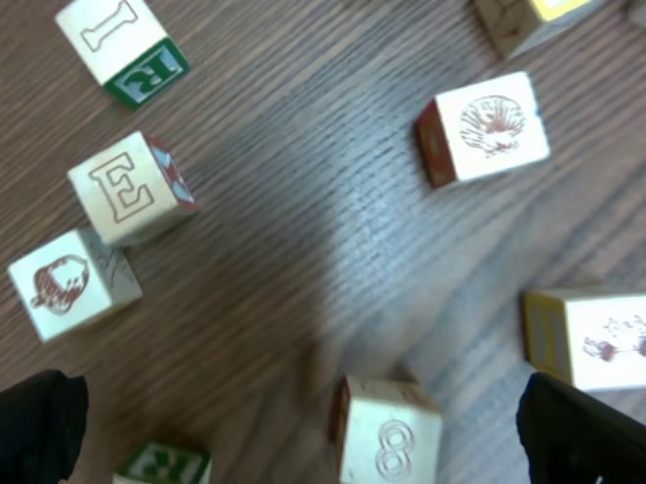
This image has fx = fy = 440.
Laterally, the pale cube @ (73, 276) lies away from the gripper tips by 7 cm to the left.
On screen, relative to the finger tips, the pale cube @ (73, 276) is higher.
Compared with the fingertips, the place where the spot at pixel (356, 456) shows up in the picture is lower.
